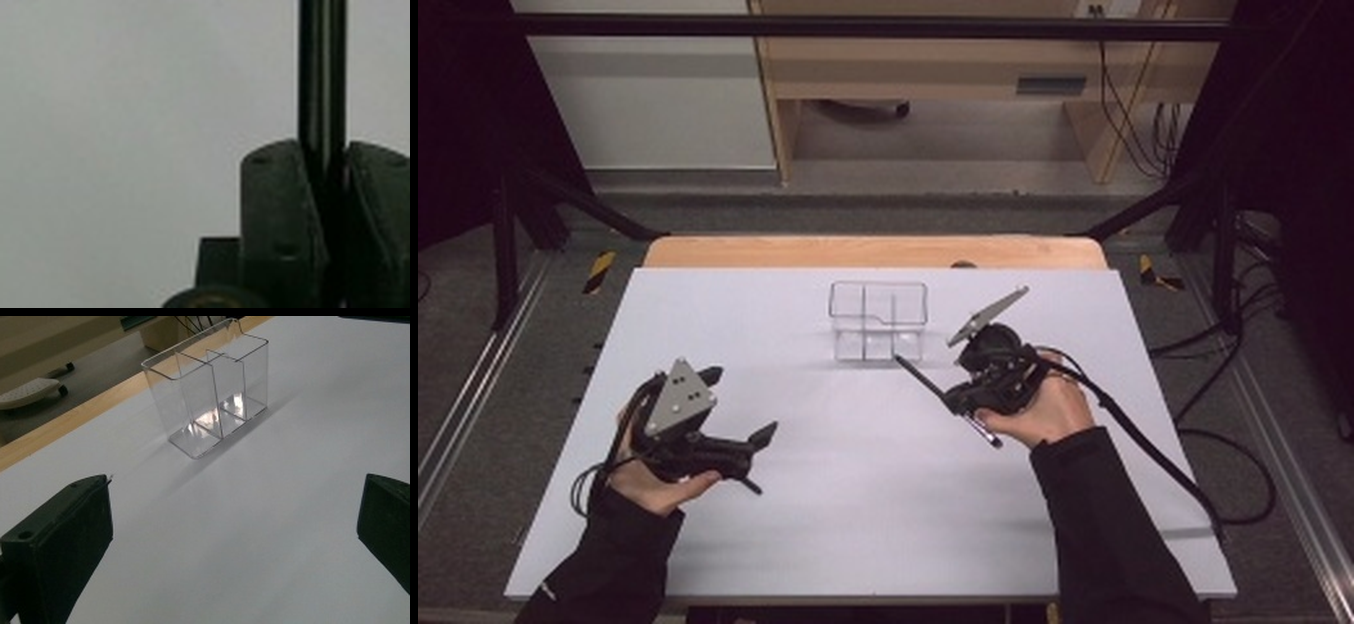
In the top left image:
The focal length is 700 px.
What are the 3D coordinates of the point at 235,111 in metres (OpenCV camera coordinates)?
(0.011, -0.015, 0.240)

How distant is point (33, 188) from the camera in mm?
245

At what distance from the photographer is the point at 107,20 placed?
0.839 ft

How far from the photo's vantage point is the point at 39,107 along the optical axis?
252mm

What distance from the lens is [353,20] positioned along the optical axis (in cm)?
24.1

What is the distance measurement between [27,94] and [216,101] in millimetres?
68

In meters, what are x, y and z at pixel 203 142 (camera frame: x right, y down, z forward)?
(0.000, -0.004, 0.239)

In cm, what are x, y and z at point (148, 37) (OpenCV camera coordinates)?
(-1.9, -4.2, 25.2)

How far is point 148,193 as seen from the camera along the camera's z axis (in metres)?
0.238

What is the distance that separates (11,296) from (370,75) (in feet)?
0.466

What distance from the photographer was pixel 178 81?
9.69 inches

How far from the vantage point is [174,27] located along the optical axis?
25.1cm

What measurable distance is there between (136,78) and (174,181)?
0.040 metres

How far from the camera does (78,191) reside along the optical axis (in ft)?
0.794

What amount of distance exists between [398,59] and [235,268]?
17.0 centimetres

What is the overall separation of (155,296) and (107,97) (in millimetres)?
71

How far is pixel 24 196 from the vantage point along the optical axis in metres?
0.245
